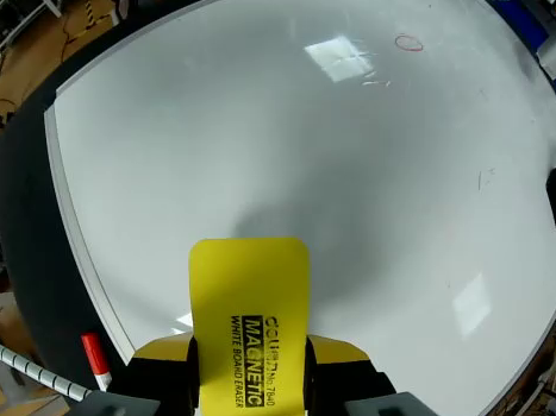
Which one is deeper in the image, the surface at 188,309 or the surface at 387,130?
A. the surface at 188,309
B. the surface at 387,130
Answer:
B.
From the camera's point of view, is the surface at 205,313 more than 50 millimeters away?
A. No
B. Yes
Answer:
B.
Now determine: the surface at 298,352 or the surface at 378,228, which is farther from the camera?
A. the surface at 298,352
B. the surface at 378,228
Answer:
B.
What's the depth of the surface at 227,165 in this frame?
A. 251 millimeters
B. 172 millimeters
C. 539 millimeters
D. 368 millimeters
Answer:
B.
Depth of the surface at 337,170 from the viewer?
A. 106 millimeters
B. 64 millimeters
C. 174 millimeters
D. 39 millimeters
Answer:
C.
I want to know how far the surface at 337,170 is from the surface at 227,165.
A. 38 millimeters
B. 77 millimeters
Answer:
B.
